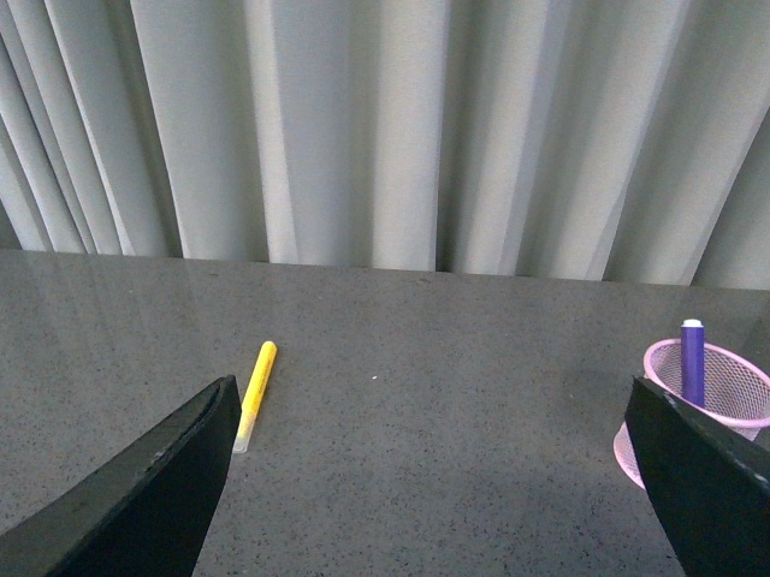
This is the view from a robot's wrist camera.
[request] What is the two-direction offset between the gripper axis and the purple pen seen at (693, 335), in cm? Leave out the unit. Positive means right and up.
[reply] [+23.2, -14.3]
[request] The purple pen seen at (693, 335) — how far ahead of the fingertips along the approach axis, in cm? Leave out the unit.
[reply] 22.8
